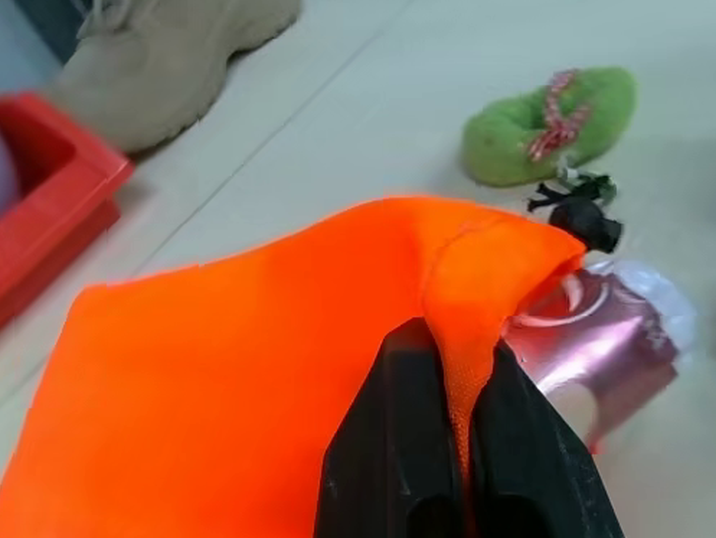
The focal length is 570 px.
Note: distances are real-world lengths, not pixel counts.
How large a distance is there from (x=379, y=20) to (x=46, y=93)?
0.766 ft

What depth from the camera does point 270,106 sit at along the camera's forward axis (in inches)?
15.32

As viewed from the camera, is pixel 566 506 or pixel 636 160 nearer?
pixel 566 506

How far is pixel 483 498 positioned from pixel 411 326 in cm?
2.7

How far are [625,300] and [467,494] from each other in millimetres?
68

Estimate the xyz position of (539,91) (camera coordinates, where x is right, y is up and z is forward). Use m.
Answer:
(0.082, 0.080, 0.256)

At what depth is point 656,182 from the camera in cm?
21.0

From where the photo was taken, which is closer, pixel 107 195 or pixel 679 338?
pixel 679 338

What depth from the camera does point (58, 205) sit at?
29.6 cm

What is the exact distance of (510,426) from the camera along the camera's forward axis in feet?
0.21

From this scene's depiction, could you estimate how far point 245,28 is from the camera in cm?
45.4

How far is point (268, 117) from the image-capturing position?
0.38 metres

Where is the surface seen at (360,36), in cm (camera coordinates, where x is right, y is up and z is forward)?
(0.2, 17.0, 42.4)

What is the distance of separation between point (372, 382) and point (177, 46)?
1.250 ft

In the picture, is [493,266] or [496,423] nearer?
[496,423]

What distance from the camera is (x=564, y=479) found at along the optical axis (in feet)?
0.20

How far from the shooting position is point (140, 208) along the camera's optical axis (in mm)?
344

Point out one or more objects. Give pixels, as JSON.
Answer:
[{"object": "pouch", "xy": [238, 421]}]
